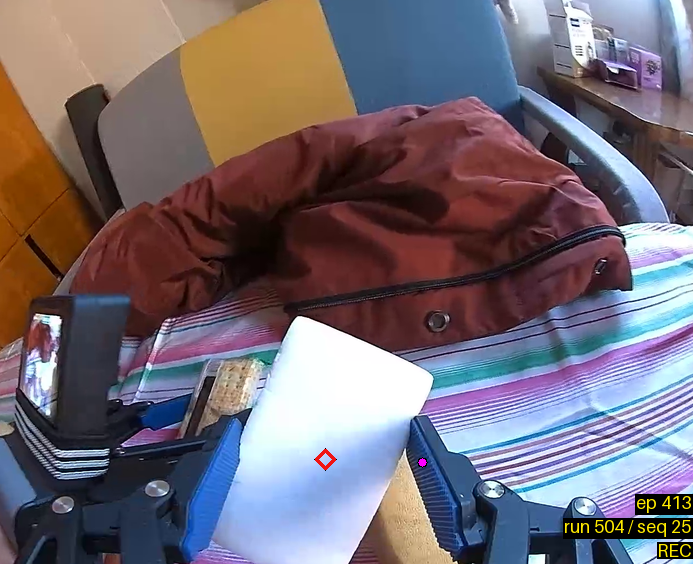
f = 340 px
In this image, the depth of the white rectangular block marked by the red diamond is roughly 10cm.
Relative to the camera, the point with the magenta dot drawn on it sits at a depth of 9cm.
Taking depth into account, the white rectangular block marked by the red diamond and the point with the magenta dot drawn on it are 3cm apart.
